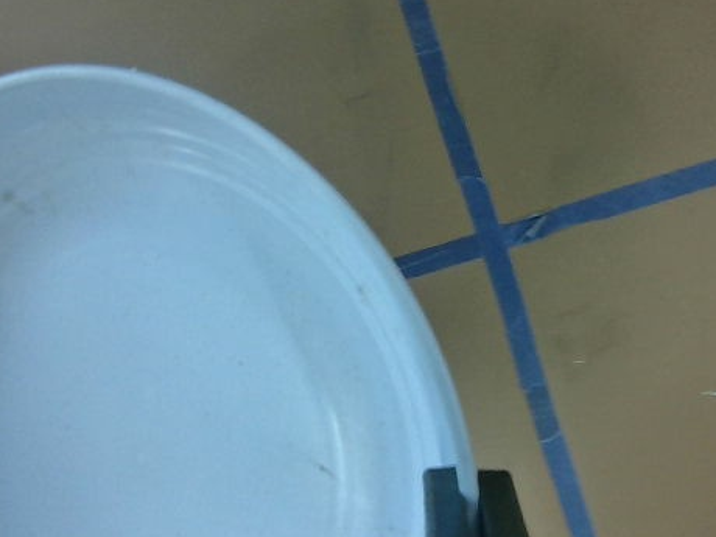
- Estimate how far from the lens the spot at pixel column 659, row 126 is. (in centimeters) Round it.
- 26 cm
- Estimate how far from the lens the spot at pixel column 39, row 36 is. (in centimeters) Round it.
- 30 cm
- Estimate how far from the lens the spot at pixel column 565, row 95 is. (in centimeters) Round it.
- 27 cm
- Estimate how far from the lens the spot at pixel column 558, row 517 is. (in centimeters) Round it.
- 29 cm
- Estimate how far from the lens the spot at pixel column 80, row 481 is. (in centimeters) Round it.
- 22 cm
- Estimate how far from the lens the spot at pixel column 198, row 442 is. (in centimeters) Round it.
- 22 cm
